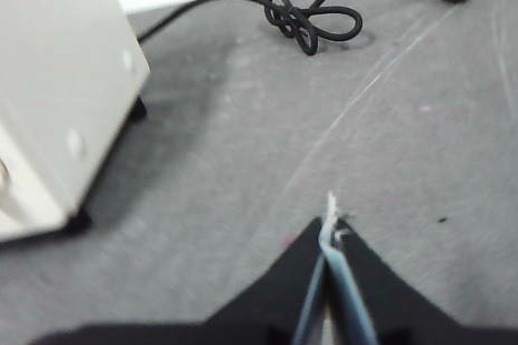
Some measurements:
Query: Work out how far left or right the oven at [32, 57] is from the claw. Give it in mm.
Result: The side-to-side move that centers the gripper on the oven at [32, 57] is 179 mm to the left.
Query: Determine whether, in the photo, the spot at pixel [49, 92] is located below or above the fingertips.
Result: The spot at pixel [49, 92] appears above the fingertips in the photo.
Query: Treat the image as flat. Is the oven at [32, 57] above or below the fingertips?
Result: The oven at [32, 57] appears above the fingertips in the image.
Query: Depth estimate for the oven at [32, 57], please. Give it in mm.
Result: The oven at [32, 57] has a depth from the camera of 305 mm.
